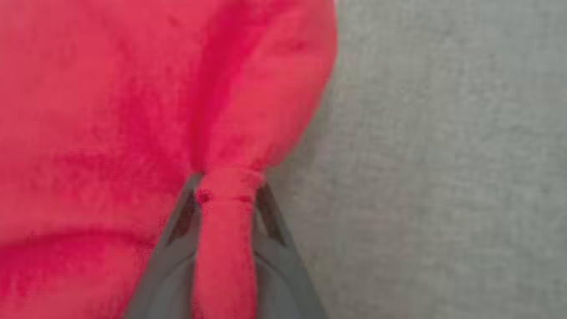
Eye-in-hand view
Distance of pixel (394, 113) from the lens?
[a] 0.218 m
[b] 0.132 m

b

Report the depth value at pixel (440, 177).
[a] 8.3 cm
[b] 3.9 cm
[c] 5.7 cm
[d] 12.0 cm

d

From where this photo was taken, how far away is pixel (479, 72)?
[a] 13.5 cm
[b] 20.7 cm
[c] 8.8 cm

a

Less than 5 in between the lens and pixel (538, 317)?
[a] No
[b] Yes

b

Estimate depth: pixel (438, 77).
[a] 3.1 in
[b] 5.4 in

b

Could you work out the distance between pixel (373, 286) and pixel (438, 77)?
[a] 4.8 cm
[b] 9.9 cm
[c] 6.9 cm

c

